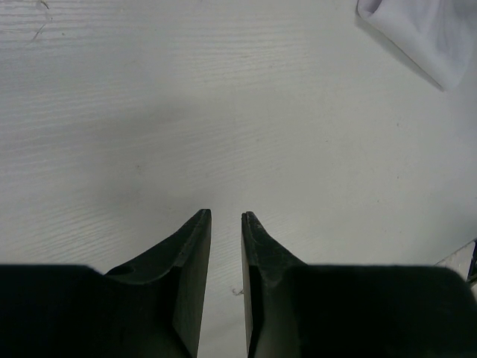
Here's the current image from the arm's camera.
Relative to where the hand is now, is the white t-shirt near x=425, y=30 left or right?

Right.

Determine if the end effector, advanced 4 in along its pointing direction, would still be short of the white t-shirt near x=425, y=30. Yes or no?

Yes.

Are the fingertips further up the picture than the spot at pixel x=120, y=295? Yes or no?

Yes.

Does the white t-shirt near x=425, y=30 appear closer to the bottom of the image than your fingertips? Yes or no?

No.

